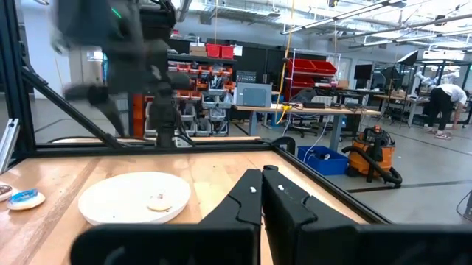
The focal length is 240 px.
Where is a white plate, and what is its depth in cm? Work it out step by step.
Location: (113, 202)
Edges: (79, 199), (189, 197)
Size in pixels = sqrt((189 - 79)^2 + (199 - 197)^2) = 110 px
Real size ≈ 19.4 cm
Distance from the camera = focal length * real size / size in pixels = 240 * 19.4 / 110 = 42.3 cm
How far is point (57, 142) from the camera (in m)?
0.749
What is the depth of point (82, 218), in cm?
40.5
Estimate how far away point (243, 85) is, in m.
2.369
